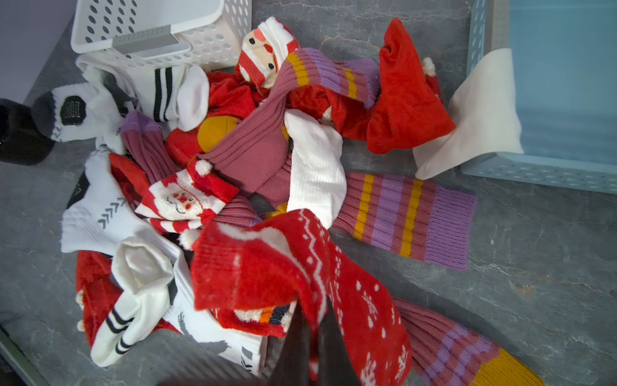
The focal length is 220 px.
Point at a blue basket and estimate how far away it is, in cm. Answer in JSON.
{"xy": [562, 38], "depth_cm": 23.2}
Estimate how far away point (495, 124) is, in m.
0.159
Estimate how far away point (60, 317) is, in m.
0.310
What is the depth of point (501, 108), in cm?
15.9
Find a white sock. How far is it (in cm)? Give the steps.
Pixel: (318, 188)
Edges: (291, 169), (342, 167)
Apparent span = √((342 − 291)² + (169 − 167)²) = 51 px
Actual span ≈ 5.6 cm
Depth = focal length × actual span ÷ apparent span = 220 × 5.6 ÷ 51 = 24.2 cm
